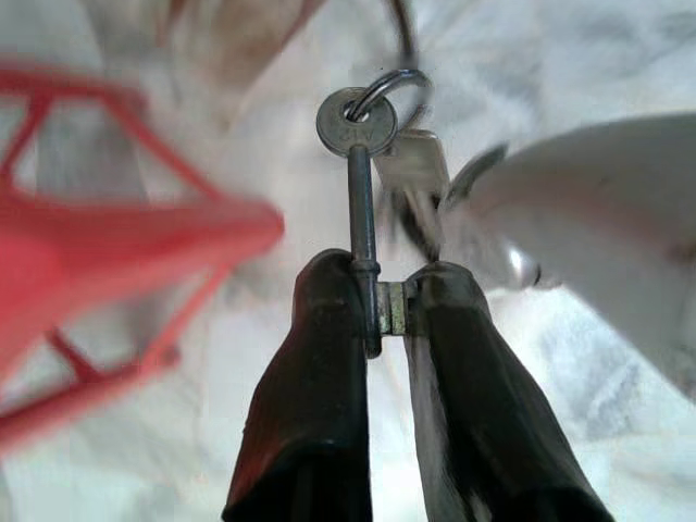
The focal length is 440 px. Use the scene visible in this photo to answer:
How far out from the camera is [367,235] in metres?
0.097

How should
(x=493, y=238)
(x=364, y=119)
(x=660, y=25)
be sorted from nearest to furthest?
1. (x=364, y=119)
2. (x=493, y=238)
3. (x=660, y=25)

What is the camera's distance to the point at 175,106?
696 millimetres

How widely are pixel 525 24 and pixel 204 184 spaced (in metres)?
0.529

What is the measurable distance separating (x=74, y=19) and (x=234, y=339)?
2.094 ft

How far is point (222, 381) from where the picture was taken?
2.440ft

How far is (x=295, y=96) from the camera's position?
0.646 meters

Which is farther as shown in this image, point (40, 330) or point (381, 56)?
point (381, 56)

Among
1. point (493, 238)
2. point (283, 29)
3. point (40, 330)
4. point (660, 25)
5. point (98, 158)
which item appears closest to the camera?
point (493, 238)

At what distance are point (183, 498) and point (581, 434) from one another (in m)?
0.691

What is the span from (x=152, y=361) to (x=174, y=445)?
0.235 meters

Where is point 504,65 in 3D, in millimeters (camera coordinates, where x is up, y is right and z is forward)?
(285, 224, 626)

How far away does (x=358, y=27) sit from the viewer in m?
0.626

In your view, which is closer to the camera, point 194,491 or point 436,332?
point 436,332

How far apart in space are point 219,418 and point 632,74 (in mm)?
836

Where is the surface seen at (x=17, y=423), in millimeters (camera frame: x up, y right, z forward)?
(-171, -355, 471)

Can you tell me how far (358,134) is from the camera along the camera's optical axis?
0.107 meters

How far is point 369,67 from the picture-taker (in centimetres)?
63.3

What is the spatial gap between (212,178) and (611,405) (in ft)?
2.366

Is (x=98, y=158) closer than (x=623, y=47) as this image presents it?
No

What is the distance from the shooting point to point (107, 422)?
78.0cm

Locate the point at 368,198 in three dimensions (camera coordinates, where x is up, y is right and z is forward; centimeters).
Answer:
(1.5, 0.5, 10.3)

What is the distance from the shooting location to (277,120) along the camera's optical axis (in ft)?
2.153
